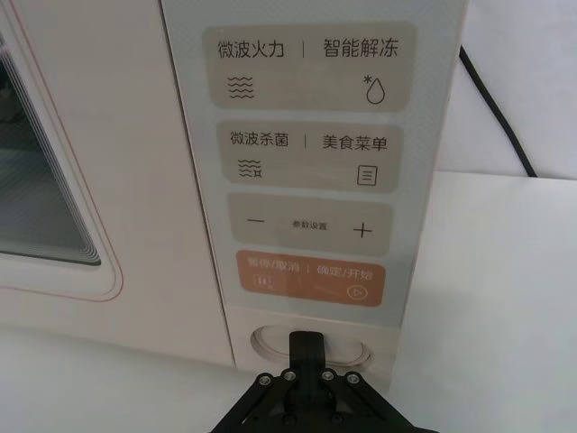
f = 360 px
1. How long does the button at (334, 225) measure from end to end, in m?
Approx. 0.058 m.
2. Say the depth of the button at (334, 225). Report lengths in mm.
Approx. 125 mm.
